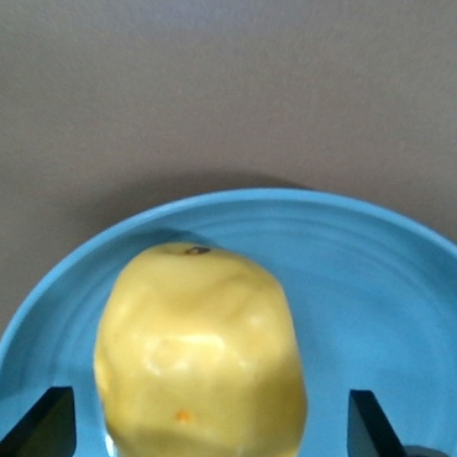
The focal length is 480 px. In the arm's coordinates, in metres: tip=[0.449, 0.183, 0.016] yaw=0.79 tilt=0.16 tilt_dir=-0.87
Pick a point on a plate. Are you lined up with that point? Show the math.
Plate: pixel (402, 318)
Going straight down, the gripper lands at: (216, 401)
Gap right in the picture ≈ 0.066 m
Gap up in the picture ≈ 0.024 m
Picture right, in the arm's axes = (cos(yaw), sin(yaw)) = (cos(0.79), sin(0.79)) = (0.704, 0.710)
Picture up, in the arm's axes = (-sin(yaw), cos(yaw)) = (-0.710, 0.704)
Move = gap right * picture right + gap up * picture up = 0.066 * (0.704, 0.710) + 0.024 * (-0.710, 0.704) = (0.029, 0.064) m
Target = tip + move = (0.449, 0.183) + (0.029, 0.064) = (0.478, 0.247) m
Distance to move = sqrt(0.029^2 + 0.064^2) = 0.070 m
Lined up (within 0.02 m)? 0.070 >= 0.02, so no
